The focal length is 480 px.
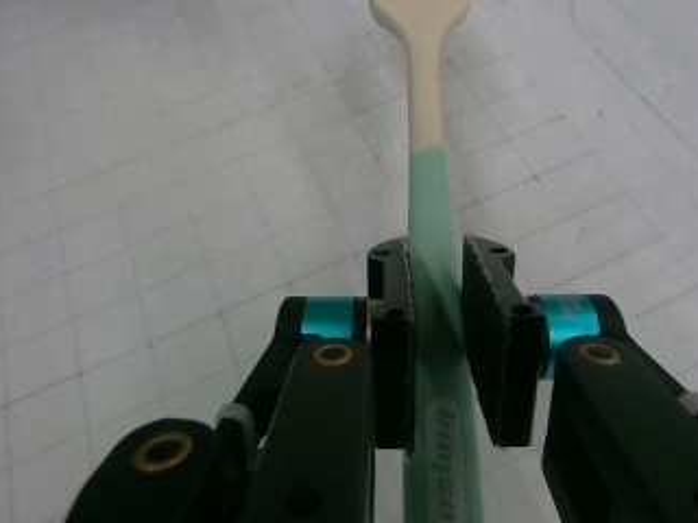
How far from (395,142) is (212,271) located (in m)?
0.08

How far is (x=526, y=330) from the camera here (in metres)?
0.07

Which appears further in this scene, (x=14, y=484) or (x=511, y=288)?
(x=14, y=484)

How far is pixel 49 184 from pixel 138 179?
3.8 centimetres

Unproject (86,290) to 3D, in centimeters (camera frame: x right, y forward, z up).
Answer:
(-9.1, 17.3, -1.0)

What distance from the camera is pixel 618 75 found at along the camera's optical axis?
0.18 meters

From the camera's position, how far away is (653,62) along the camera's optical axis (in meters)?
0.18

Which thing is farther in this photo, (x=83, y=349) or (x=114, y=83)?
(x=114, y=83)

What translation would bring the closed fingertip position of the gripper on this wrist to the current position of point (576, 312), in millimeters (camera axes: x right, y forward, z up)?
(18, -38, -2)

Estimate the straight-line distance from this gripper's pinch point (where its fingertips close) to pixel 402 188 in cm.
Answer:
6.9

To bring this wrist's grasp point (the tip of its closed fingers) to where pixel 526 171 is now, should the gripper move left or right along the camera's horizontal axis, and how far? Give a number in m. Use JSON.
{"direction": "right", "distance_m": 0.046}

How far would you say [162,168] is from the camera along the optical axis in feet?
0.63

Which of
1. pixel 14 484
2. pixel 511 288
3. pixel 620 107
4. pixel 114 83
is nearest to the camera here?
pixel 511 288

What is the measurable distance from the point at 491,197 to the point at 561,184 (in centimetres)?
2.5

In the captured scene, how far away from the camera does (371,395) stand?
62 mm

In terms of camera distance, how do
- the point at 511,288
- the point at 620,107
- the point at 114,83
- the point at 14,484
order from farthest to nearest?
the point at 114,83, the point at 620,107, the point at 14,484, the point at 511,288

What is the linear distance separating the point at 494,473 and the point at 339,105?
0.478 feet

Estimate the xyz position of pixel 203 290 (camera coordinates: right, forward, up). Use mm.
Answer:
(-49, 166, -10)

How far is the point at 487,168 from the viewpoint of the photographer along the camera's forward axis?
170 millimetres

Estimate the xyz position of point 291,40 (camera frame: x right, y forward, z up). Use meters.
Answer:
(-0.026, 0.216, 0.100)

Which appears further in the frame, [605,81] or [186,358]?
[605,81]

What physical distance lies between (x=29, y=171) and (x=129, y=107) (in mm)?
47

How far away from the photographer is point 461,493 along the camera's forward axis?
7.6 cm

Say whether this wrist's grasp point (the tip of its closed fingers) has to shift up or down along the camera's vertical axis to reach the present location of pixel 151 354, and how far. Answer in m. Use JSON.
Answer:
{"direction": "down", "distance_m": 0.024}

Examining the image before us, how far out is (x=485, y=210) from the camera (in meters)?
0.16

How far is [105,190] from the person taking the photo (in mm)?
192

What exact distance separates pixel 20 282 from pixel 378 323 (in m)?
0.16
